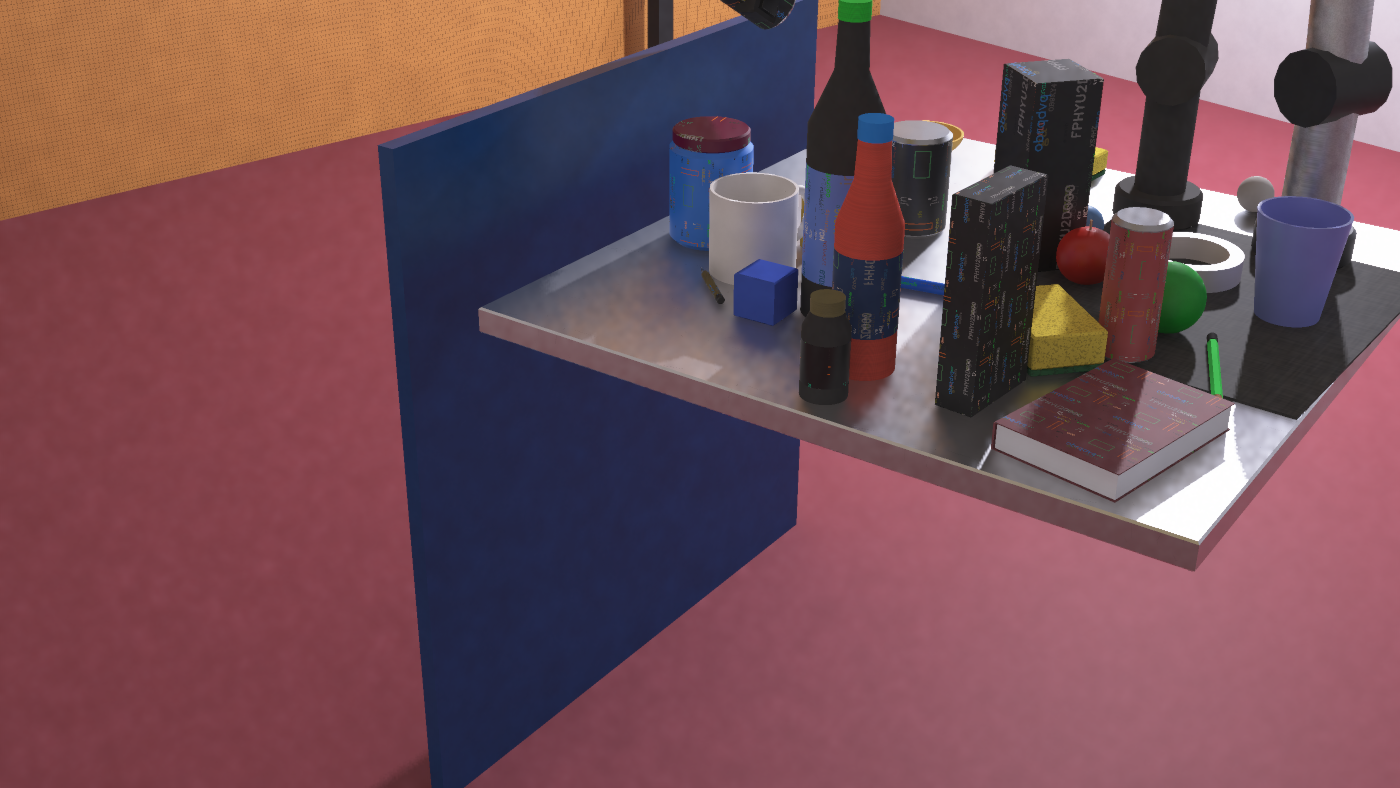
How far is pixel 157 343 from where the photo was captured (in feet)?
9.945

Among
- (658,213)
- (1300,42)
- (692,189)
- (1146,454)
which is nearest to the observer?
(1146,454)

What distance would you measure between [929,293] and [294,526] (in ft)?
4.002

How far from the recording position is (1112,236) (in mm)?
1449

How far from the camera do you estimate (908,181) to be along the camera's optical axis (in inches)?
68.09

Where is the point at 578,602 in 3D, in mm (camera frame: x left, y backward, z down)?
(151, -2050, 259)

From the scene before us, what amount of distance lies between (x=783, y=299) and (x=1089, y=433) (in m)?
0.355

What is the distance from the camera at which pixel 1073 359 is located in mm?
1464

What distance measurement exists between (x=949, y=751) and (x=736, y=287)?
75.7cm

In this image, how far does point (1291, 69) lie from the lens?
1.628 m

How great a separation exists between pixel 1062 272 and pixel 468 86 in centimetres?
287.5

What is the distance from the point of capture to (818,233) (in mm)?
1529

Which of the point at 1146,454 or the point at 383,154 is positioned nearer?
the point at 1146,454

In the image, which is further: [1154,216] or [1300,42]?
[1300,42]

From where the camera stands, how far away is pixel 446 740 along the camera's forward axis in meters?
1.900

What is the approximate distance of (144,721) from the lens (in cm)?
205.9

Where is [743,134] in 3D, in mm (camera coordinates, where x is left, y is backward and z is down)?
(-44, -1686, -265)

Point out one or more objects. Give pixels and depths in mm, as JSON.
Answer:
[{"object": "ball", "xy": [1254, 192], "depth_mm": 1818}, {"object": "cup", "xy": [1297, 257], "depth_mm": 1522}]
